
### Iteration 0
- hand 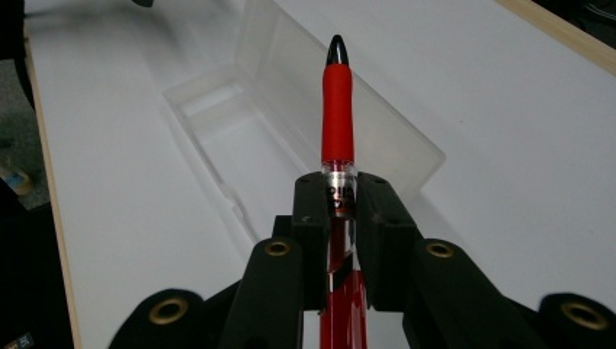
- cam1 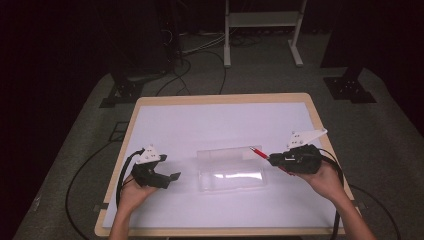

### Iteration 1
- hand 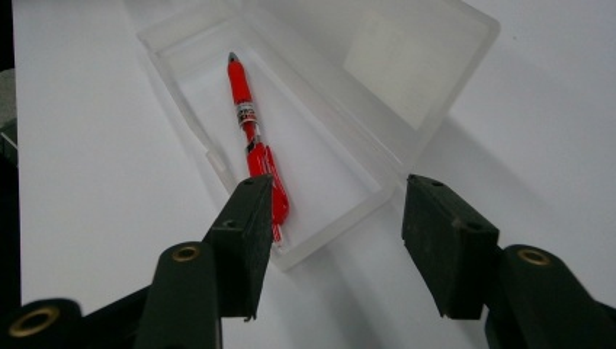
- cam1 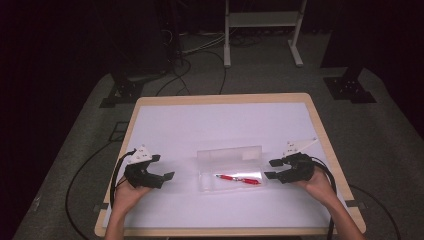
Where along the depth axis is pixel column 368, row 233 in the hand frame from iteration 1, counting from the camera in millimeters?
Around 157 mm
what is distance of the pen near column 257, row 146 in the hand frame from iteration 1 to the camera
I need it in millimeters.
Around 181 mm
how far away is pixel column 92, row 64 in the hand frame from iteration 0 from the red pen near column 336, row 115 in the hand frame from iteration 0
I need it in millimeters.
Around 346 mm
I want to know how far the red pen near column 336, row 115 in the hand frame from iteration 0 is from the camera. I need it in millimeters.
Around 96 mm
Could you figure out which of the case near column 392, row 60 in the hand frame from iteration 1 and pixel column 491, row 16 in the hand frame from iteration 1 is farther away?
Pixel column 491, row 16 in the hand frame from iteration 1
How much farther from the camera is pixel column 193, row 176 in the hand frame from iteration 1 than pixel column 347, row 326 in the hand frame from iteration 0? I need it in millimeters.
108 mm
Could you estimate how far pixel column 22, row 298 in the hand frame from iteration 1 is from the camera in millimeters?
Around 163 mm
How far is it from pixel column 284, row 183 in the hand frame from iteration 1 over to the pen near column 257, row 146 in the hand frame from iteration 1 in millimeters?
Around 27 mm
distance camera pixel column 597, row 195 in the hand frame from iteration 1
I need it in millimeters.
Around 153 mm
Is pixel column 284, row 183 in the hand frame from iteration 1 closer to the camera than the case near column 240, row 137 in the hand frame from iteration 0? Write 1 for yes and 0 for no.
1
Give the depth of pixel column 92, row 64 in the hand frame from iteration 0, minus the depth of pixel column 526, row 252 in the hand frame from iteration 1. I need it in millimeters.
263 mm
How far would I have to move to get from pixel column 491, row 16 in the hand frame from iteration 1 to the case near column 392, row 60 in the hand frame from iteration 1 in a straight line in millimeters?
Around 139 mm
